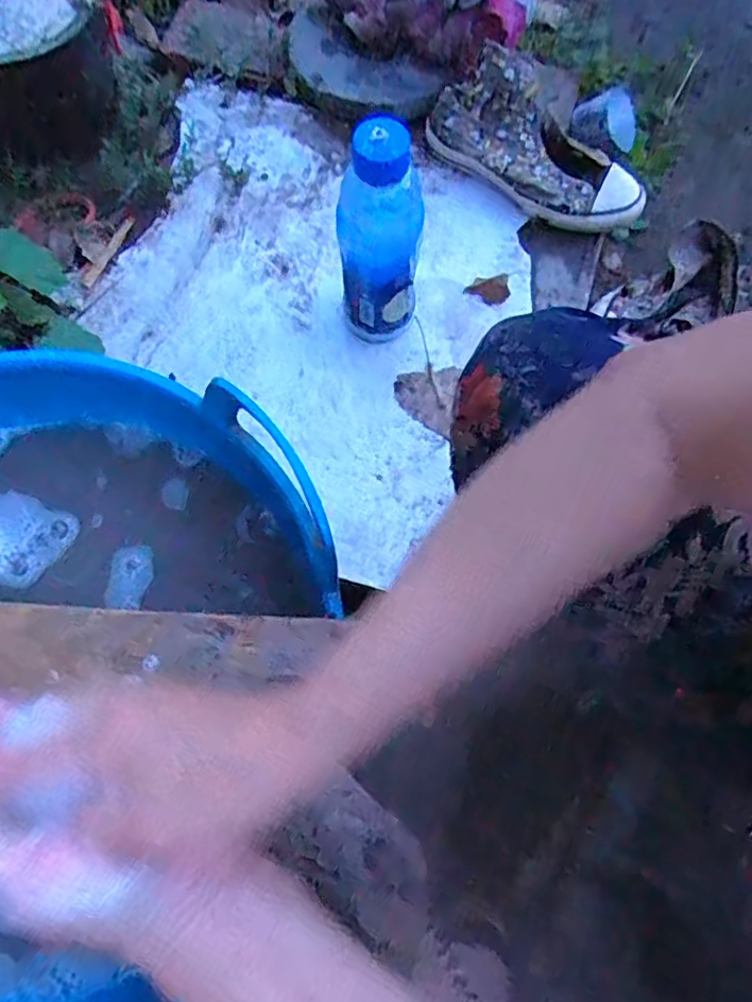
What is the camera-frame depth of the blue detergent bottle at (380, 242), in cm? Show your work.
Edges: (380, 114), (380, 342)
Physical span across the line of sight ~ 19.3 cm
Span in the image = 342 - 114 = 228 px
Focal length ~ 630 px
Distance from the camera = focal length * physical span / span in the image = 630 * 19.3 / 228 = 53.3 cm
